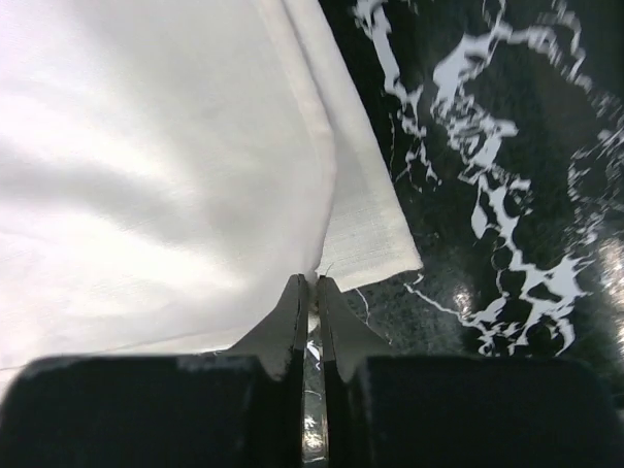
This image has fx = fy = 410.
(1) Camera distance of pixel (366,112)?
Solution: about 0.161 m
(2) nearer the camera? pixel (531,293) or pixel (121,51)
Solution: pixel (121,51)
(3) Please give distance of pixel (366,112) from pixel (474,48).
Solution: about 0.045 m
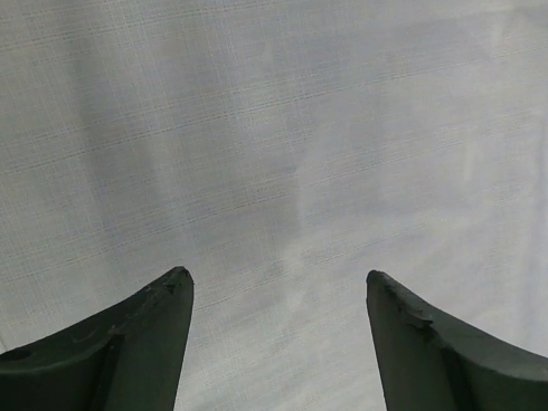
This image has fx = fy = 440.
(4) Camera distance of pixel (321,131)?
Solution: about 0.190 m
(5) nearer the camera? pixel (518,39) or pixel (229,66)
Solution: pixel (229,66)
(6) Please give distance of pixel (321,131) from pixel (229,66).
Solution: about 0.047 m
